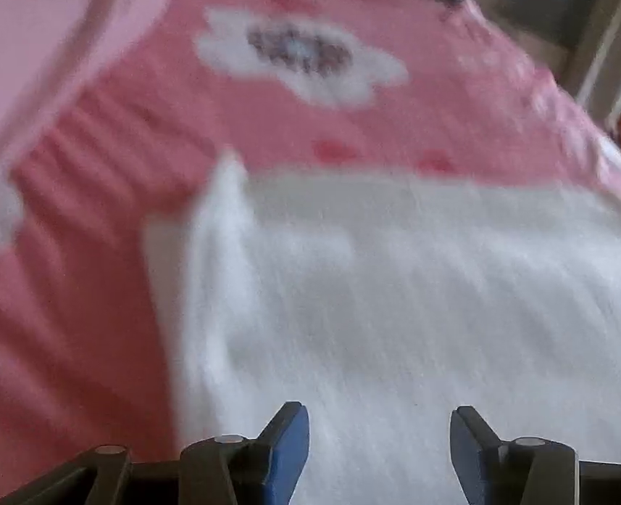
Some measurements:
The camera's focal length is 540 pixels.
quick q: the surface at (334, 318) under 40 centimeters from the cam? Yes or no?
Yes
Is the surface at (591, 49) less than 100 centimeters out from the lens? Yes or no?
No
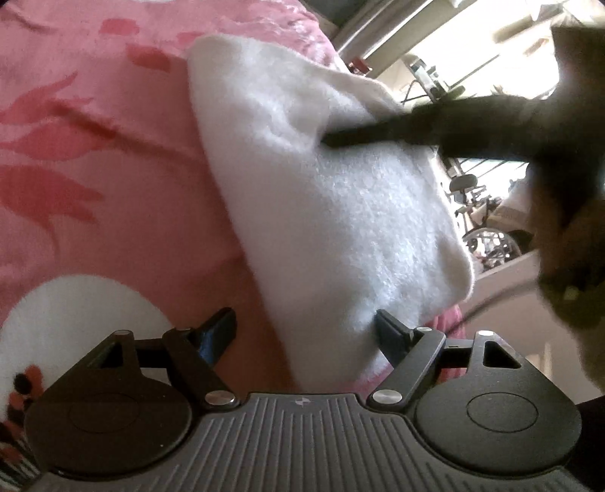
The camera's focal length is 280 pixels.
quick q: the surface at (240, 140) under 10 centimeters from the cam? Yes or no?
No
Is the surface at (100, 93) less than 30 centimeters out from the lens? Yes or no?
Yes
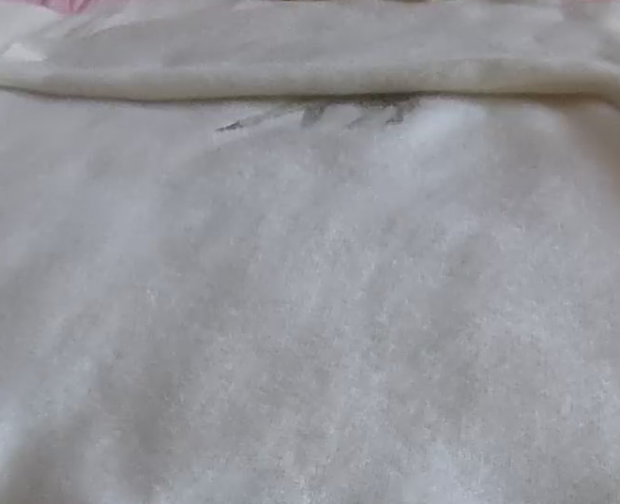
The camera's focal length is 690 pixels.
quick q: the surface at (472, 239) under 10 centimeters from the cam? Yes or no?
No
Is the surface at (315, 30) less than 20 centimeters out from the lens? Yes or no?
No
